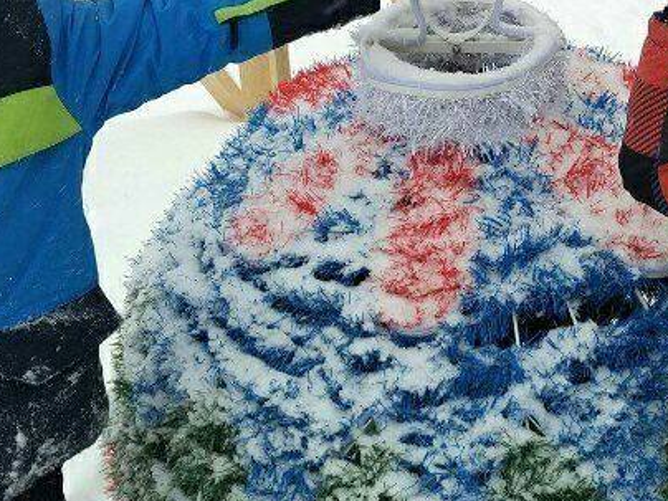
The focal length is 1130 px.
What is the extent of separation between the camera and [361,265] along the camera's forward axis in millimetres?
1483

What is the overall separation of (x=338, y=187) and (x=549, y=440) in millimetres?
450

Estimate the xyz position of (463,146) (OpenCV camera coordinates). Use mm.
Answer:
(176, -142, 1526)

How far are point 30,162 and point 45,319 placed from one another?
0.23 m

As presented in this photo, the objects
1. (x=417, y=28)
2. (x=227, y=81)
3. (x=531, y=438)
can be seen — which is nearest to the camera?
(x=531, y=438)

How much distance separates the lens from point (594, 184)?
1510 millimetres

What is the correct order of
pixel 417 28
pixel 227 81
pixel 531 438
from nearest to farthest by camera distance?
pixel 531 438, pixel 417 28, pixel 227 81

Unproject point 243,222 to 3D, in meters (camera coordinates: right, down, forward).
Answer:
(-0.12, -0.04, 1.63)

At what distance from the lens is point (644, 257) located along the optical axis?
146 centimetres

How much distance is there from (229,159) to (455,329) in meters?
0.56

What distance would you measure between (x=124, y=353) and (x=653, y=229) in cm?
85

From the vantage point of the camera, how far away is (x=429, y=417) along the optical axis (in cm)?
142

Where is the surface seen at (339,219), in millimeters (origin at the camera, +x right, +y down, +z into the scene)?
(9, -43, 1538)

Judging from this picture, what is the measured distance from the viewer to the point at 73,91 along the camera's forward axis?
172cm

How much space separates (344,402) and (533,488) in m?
0.26

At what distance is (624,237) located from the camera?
146 centimetres

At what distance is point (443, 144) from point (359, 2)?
0.32 meters

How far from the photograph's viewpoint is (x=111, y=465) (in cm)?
191

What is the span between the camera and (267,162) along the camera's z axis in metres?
1.70

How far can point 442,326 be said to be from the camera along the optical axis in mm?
1426

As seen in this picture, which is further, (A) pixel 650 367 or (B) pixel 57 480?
(B) pixel 57 480

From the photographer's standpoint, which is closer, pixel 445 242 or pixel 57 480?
pixel 445 242
